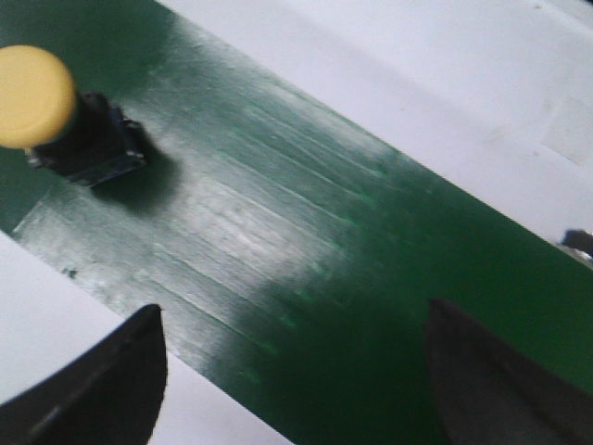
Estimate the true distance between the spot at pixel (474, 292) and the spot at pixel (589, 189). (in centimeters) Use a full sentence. The estimated distance from the spot at pixel (589, 189) to the spot at pixel (474, 292) is 14.1 cm.
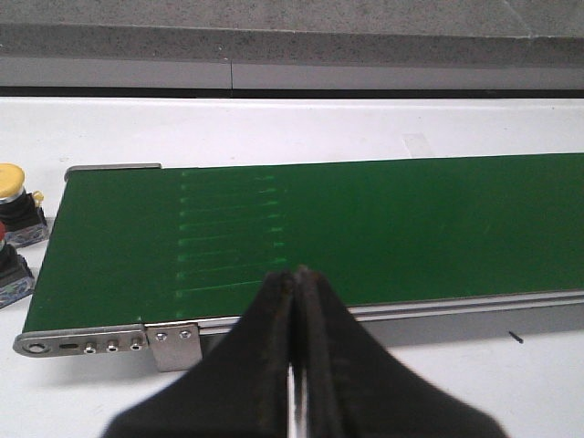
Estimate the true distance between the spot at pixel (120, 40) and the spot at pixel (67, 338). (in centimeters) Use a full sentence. The estimated distance from the spot at pixel (67, 338) to the spot at pixel (120, 40) is 35.9 cm.
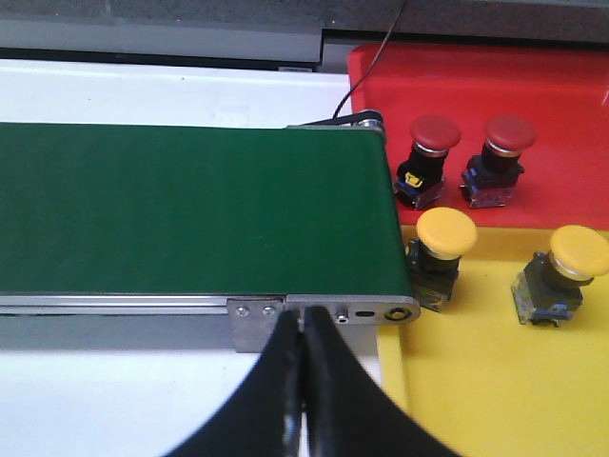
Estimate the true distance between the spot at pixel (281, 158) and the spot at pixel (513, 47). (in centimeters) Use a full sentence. The estimated distance from the spot at pixel (513, 47) to the spot at pixel (281, 158) is 32.9 cm.
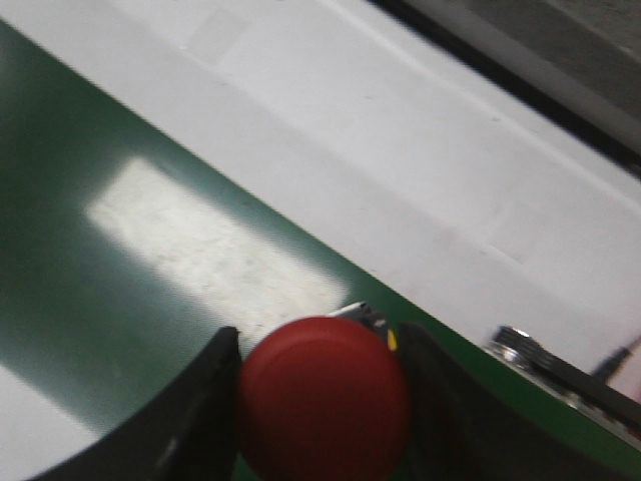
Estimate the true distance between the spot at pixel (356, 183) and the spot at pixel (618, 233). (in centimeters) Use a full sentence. The estimated distance from the spot at pixel (618, 233) to the spot at pixel (356, 183) is 18.9 cm.
